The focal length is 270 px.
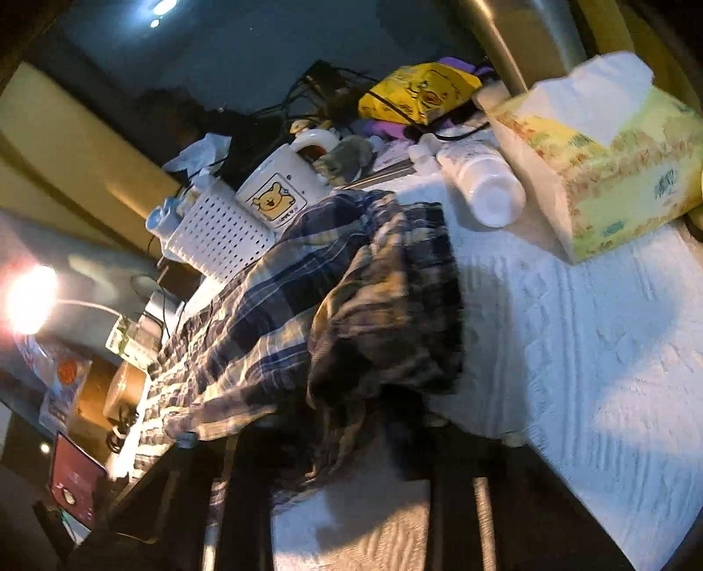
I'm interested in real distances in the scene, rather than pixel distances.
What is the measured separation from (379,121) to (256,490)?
345mm

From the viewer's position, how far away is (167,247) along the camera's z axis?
0.268 m

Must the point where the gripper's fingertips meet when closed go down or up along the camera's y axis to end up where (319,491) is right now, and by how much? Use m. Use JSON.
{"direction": "down", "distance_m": 0.063}

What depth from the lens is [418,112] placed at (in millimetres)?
199

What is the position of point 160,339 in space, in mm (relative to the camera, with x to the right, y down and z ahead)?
(-364, 80, 420)

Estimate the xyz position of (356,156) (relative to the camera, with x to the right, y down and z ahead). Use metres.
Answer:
(0.006, -0.147, 0.254)

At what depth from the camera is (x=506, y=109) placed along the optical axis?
9.2 cm

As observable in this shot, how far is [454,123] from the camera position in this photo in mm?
211

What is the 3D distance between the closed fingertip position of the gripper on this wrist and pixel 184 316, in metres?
0.355

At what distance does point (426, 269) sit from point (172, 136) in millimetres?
425

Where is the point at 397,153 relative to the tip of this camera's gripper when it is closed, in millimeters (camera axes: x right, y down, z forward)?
(44, -175, 100)

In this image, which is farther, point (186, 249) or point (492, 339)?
point (186, 249)

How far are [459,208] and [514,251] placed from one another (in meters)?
0.053

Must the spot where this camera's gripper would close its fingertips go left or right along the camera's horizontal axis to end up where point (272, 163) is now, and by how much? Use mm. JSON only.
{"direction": "left", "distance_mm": 87}

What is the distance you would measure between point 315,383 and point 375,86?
30.8cm

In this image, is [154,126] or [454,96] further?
[154,126]

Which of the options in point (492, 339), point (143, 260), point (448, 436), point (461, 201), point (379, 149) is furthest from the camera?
point (143, 260)

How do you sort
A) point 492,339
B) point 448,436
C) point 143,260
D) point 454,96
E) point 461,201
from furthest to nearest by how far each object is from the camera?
point 143,260, point 454,96, point 461,201, point 492,339, point 448,436

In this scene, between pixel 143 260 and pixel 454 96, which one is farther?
pixel 143 260

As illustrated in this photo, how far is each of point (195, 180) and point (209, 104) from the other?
0.157 metres

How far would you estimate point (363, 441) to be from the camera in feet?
0.345

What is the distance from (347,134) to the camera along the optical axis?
29.4 cm

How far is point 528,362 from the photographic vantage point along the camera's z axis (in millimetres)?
86

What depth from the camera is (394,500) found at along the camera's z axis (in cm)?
8.9

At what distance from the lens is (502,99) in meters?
0.165

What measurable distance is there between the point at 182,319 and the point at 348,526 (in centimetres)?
39.0

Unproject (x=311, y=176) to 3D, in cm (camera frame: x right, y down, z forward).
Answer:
(-4.6, -14.3, 29.5)
